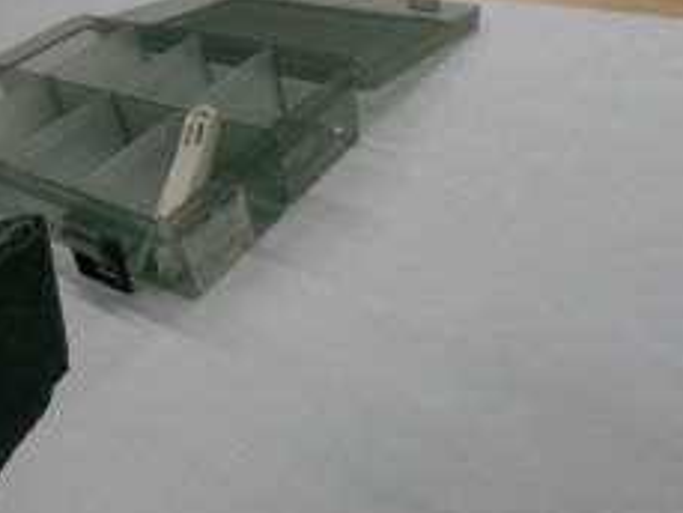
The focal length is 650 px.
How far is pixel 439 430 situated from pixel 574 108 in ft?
0.636

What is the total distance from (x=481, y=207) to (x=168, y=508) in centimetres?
16.5

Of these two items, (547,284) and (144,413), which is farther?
(547,284)

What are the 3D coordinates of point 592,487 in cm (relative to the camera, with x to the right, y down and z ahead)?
(6.8, 6.2, 17.6)

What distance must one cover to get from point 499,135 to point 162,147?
0.156m

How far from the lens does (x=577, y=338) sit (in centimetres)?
21.4

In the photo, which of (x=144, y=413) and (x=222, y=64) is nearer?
(x=144, y=413)

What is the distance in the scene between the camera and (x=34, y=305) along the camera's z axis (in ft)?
0.264

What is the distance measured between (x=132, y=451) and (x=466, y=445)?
0.102 metres

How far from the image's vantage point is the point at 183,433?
0.672 ft

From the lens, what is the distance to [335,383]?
21.2 cm

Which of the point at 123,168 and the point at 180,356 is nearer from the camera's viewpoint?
the point at 180,356

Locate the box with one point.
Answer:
[135, 126]

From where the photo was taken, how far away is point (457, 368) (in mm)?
211

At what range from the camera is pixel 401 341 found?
0.729ft

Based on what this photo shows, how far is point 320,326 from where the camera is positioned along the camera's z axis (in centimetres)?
23.1

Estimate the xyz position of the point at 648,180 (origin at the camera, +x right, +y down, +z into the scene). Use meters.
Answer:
(0.128, -0.032, 0.270)

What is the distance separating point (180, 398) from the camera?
0.706ft
